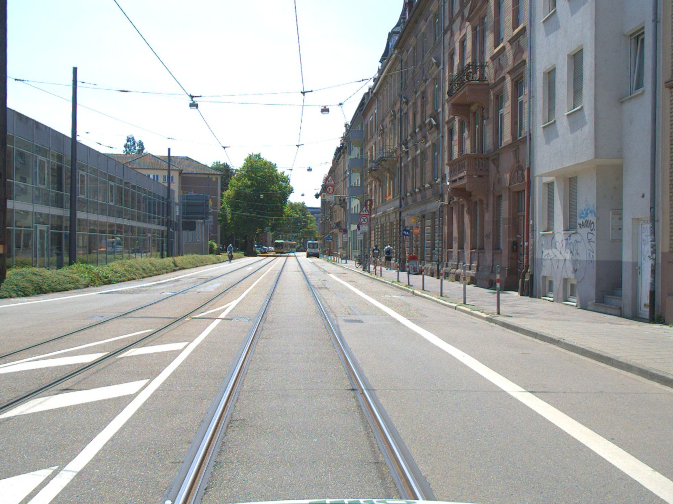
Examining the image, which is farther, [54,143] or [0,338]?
[54,143]

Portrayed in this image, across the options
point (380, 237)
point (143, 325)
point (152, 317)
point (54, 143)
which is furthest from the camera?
point (380, 237)

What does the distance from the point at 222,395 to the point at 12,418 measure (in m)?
2.04

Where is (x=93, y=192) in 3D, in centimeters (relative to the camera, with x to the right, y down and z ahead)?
(-1533, -357, 4254)

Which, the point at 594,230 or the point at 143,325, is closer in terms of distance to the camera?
the point at 143,325

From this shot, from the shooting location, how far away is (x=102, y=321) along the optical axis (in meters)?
13.8

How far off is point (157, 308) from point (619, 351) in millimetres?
10674

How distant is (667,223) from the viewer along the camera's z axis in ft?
45.3

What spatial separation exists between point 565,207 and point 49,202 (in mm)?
25944

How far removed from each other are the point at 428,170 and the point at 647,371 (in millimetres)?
29306

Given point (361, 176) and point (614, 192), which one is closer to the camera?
point (614, 192)

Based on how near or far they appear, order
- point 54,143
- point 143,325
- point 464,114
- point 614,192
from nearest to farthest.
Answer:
point 143,325 → point 614,192 → point 464,114 → point 54,143

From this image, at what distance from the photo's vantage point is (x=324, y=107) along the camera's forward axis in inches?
1469

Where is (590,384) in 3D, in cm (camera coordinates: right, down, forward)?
(301, 149, 810)

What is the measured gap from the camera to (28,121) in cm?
3154

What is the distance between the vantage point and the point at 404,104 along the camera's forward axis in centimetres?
4546

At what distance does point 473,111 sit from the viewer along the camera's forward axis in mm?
28596

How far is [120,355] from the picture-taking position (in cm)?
942

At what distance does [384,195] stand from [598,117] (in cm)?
3990

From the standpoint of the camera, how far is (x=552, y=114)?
18.6 metres

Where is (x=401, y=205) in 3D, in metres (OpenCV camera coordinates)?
(4.48, -3.08, 46.92)

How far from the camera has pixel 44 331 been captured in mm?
12106

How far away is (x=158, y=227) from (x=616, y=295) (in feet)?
174
